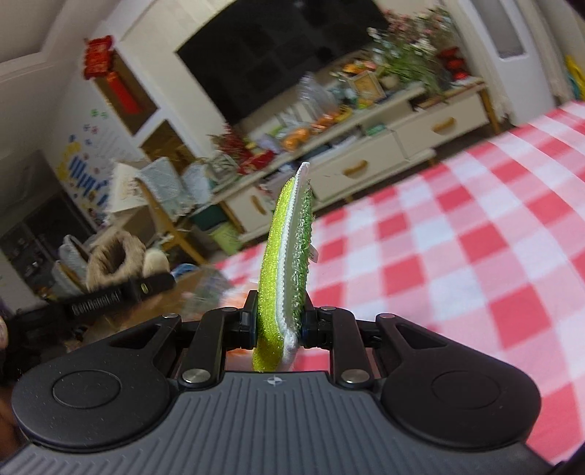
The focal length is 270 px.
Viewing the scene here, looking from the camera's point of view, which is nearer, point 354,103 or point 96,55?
point 354,103

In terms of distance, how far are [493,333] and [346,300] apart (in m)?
0.174

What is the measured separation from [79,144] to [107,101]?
2.193 ft

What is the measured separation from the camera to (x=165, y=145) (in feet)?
6.014

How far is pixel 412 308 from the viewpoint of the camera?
0.232 metres

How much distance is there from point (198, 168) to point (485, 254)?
1.773 metres

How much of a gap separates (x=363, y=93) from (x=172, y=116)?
1.235 metres

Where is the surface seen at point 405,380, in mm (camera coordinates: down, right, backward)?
(35, 29, -51)

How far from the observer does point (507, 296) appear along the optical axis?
0.545 ft

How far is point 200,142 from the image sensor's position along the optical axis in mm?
1700

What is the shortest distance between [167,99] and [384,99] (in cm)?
136.3

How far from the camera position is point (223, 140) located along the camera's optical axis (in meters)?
1.617

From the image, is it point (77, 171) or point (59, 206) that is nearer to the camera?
point (77, 171)

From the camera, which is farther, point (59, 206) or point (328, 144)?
point (59, 206)

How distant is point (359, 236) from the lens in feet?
1.273

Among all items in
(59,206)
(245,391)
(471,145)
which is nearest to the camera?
(245,391)

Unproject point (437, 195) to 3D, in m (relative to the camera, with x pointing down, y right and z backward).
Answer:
(-0.052, 0.227, -0.340)

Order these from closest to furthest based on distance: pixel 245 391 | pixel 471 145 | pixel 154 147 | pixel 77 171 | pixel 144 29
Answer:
pixel 245 391 → pixel 471 145 → pixel 144 29 → pixel 154 147 → pixel 77 171

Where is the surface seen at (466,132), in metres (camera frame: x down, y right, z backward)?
(-0.487, 0.924, -1.036)

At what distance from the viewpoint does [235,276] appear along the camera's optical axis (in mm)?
528

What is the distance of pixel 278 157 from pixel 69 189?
100.83 inches

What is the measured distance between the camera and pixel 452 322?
0.190m

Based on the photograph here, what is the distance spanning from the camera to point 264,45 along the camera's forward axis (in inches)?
48.28
